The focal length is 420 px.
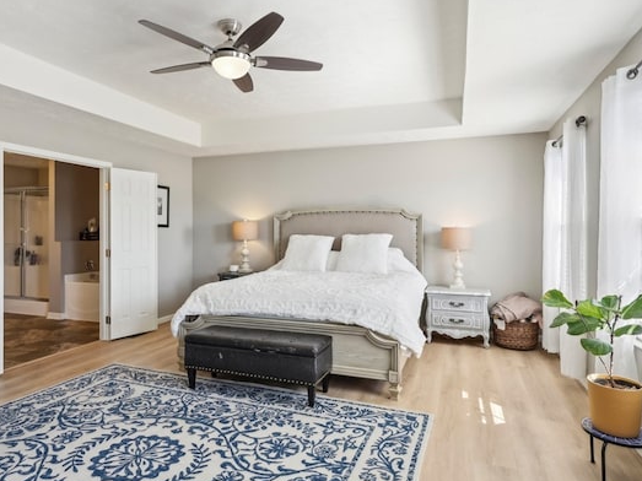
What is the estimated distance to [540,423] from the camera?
107 inches

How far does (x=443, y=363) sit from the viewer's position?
4.03m

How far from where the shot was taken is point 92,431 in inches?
98.9

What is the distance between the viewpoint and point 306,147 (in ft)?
18.3

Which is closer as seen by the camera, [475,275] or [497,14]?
[497,14]

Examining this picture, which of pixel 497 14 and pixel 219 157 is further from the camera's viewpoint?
pixel 219 157

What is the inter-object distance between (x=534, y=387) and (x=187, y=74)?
3.98 meters

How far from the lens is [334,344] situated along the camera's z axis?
10.6ft

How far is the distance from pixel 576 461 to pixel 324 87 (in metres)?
3.51

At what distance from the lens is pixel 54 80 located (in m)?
3.56

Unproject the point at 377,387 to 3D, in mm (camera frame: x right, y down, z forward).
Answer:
(451, 1180, 3364)

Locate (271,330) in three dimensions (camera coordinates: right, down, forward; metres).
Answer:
(-0.39, 0.71, 3.28)

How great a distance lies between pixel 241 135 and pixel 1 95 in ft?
8.12

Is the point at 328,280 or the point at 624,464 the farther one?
the point at 328,280

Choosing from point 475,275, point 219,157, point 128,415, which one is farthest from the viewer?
point 219,157

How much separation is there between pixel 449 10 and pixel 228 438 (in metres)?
2.99

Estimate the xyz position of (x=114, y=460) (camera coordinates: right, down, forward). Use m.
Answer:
(-1.11, 1.18, 2.20)

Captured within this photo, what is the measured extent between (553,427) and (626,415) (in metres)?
0.72

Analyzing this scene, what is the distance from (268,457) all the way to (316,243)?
3.12 m

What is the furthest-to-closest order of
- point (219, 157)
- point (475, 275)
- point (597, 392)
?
point (219, 157) > point (475, 275) > point (597, 392)

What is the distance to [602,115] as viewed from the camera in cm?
270

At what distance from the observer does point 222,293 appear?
11.7 ft

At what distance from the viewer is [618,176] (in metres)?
2.52
